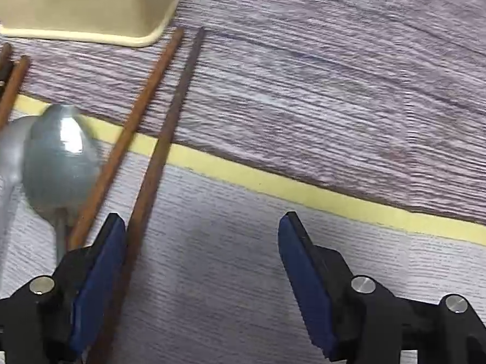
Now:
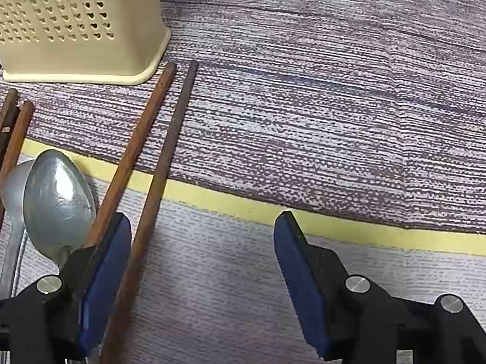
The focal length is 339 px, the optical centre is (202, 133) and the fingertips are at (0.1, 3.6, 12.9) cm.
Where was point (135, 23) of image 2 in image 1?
out of view
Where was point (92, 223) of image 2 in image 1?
[95, 182]
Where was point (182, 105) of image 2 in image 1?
[190, 71]
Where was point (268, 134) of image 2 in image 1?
[278, 107]
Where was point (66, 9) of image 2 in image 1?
out of view
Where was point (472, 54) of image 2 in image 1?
[473, 55]
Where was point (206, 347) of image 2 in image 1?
[211, 323]
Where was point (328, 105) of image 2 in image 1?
[337, 85]
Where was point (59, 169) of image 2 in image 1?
[62, 125]
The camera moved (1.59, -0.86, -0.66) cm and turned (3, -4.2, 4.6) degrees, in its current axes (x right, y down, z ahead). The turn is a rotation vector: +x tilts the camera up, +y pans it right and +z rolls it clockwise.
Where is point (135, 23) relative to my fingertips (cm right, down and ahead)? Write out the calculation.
Match in image 1: out of view, so can't triangulate
Estimated depth ≈ 18.6 cm
Right of the camera ≈ -3.9 cm
Down from the camera ≈ -6.4 cm
From the fingertips = (right, down, depth) - fingertips = (-3.9, -6.4, 18.6) - (0.1, 3.6, 12.9) = (-4.0, -10.0, 5.7) cm
Would the fingertips close on that exact spot? no
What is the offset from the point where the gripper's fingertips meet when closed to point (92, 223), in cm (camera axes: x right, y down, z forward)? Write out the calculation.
Match in image 1: (95, 182)
Lens distortion: small
With the camera's turn undone = (95, 182) rotated by (-3, 4.2, -4.6) degrees = (126, 206)
Parallax in x = 126 - 92 = 34 px
Pixels from centre = 126 - 202 = -76 px
Depth = (focal length * move right - pixels from centre * move ahead) / parallax = (339 * 1.59 - (-76) * (-0.66)) / 34 = (539.01 - 50.16) / 34 = 488.85 / 34 = 14.4 cm
Right of the camera ≈ -5.0 cm
Down from the camera ≈ 4.1 cm
From the fingertips = (right, down, depth) - fingertips = (-5.0, 4.1, 14.4) - (0.1, 3.6, 12.9) = (-5.1, 0.5, 1.5) cm
Would the fingertips close on that exact spot? no
